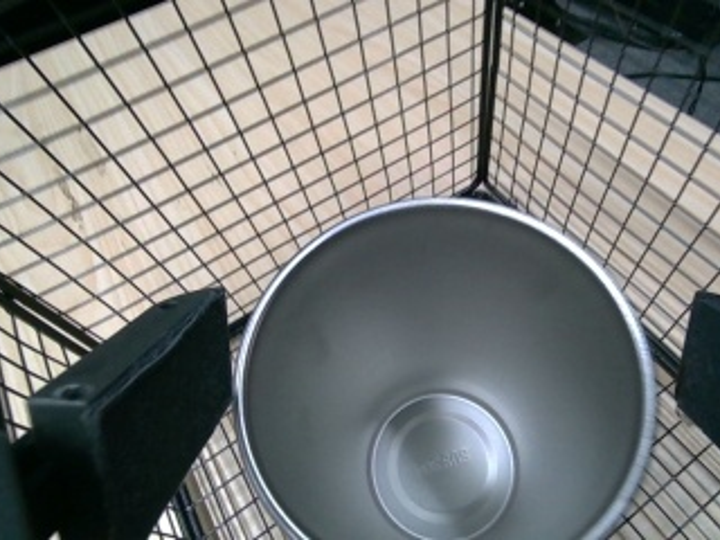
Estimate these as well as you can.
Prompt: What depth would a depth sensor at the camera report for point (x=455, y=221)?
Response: 125mm.

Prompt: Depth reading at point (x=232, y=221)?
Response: 290mm.

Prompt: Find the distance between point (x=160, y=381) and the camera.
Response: 69mm.

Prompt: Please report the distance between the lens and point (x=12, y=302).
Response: 171mm.

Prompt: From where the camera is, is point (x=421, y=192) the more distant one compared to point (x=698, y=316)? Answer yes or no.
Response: Yes.

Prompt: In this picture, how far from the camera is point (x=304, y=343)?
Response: 130mm.

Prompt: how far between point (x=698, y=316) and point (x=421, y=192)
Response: 209mm.

